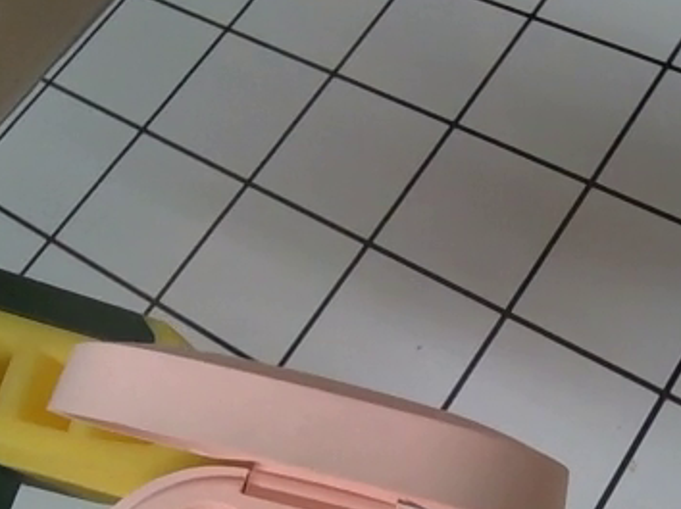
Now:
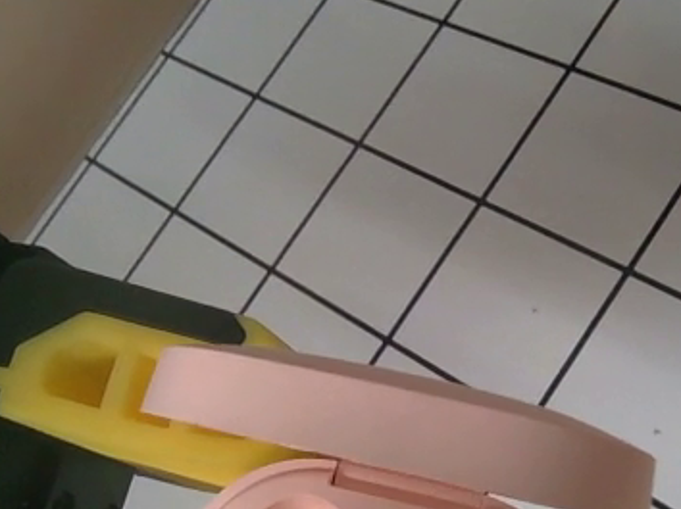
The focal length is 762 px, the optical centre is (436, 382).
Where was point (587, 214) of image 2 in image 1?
[469, 259]
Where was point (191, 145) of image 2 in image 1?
[71, 173]
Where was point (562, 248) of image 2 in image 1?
[445, 290]
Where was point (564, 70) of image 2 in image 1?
[448, 126]
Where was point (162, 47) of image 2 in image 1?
[42, 73]
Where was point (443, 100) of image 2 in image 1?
[332, 146]
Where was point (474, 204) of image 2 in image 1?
[361, 246]
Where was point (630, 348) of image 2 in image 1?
[508, 385]
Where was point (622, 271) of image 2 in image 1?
[500, 313]
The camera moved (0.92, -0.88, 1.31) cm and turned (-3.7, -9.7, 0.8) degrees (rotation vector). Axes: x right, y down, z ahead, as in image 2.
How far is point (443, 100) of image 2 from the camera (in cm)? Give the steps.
Same point in image 1: (332, 146)
Lens distortion: small
With the camera's turn undone = (332, 146) rotated by (3.7, 9.7, -0.8) degrees = (457, 94)
Shift in x = 457 - 443 = 14 px
Pixels from centre = 457 - 436 = 21 px
Depth = (focal length · move right - pixels from centre · move ahead) / shift = (762 · 0.92 - 21 · 1.31) / 14 = (701.04 - 27.51) / 14 = 673.53 / 14 = 48.1 cm
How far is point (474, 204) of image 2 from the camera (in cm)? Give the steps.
Same point in image 1: (361, 246)
Lens distortion: small
With the camera's turn undone = (361, 246) rotated by (3.7, 9.7, -0.8) degrees = (488, 195)
Shift in x = 488 - 474 = 14 px
Pixels from centre = 488 - 436 = 52 px
Depth = (focal length · move right - pixels from centre · move ahead) / shift = (762 · 0.92 - 52 · 1.31) / 14 = (701.04 - 68.12) / 14 = 632.92 / 14 = 45.2 cm
